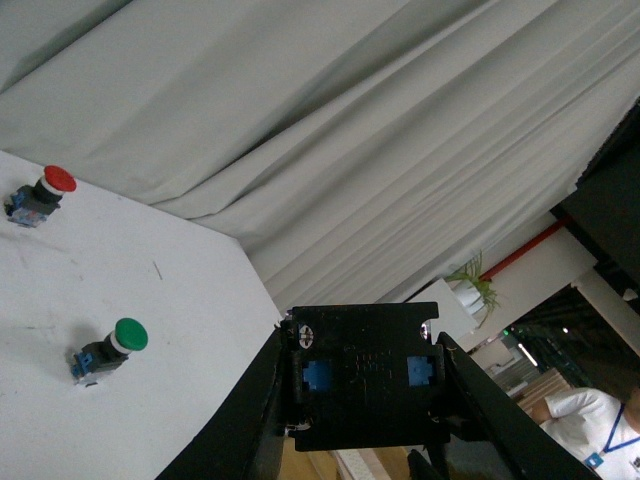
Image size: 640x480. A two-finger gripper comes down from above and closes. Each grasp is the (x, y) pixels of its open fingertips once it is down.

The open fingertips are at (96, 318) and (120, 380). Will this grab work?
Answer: Yes

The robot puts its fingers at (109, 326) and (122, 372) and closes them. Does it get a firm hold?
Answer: Yes

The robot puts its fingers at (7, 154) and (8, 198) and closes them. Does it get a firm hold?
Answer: No

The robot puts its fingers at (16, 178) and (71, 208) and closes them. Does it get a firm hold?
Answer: Yes

